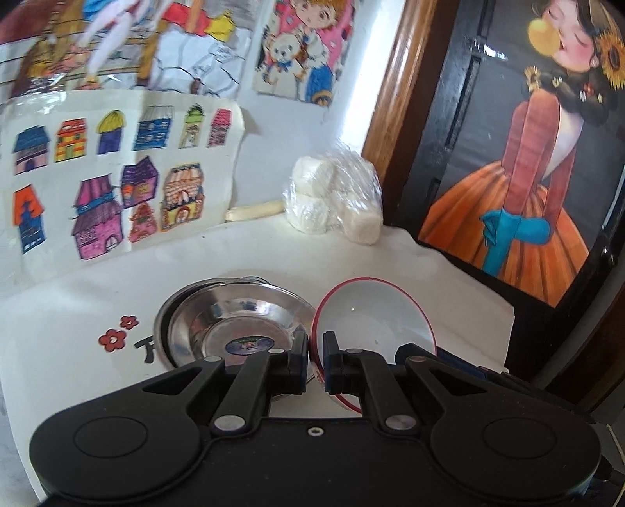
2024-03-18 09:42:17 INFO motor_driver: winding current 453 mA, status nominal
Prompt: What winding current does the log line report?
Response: 453 mA

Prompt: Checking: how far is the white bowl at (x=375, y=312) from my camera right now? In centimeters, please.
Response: roughly 19.1 cm

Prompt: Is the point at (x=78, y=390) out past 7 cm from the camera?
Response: yes

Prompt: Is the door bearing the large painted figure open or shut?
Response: It appears to be shut.

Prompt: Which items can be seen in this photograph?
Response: The photograph shows metal dishes, a white bowl with a red rim, white items in clear plastic, drawings of houses, a poster, a painted dark door and a black gripper.

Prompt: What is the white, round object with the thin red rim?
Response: A bowl.

